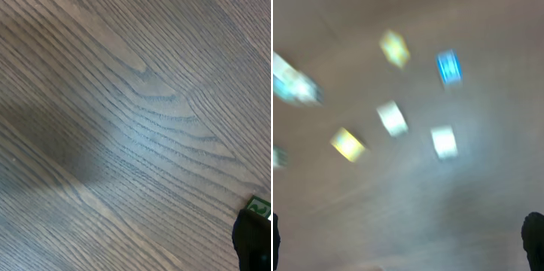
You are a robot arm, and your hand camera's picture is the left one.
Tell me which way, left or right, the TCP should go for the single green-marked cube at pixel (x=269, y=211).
Right.

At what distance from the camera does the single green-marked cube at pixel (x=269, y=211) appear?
~23.8 cm.

